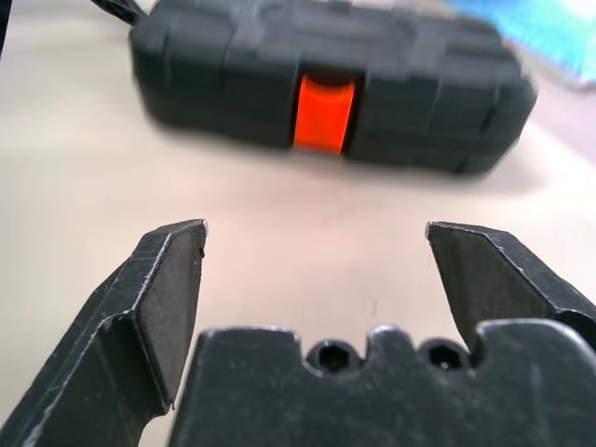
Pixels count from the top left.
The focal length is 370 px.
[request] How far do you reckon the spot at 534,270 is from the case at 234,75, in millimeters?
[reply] around 167 millimeters
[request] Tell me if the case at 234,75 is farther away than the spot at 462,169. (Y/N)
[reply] N
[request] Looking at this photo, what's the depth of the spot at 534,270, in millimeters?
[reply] around 67 millimeters
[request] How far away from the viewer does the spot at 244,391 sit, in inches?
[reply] around 1.7 inches
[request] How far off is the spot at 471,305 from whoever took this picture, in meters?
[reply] around 0.084 meters
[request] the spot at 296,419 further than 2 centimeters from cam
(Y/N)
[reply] Y
